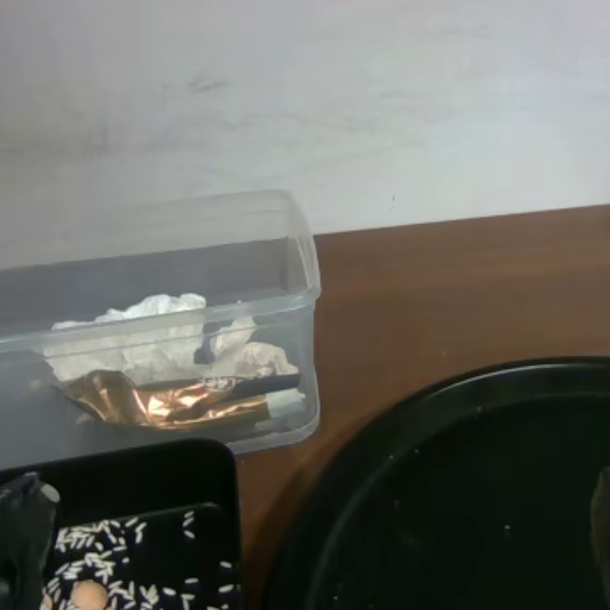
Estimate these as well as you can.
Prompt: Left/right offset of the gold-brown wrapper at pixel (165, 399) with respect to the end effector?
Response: Left by 0.094 m

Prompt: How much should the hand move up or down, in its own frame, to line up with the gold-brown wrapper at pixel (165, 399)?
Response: Down by 0.118 m

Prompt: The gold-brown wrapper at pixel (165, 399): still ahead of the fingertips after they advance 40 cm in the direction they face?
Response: Nope

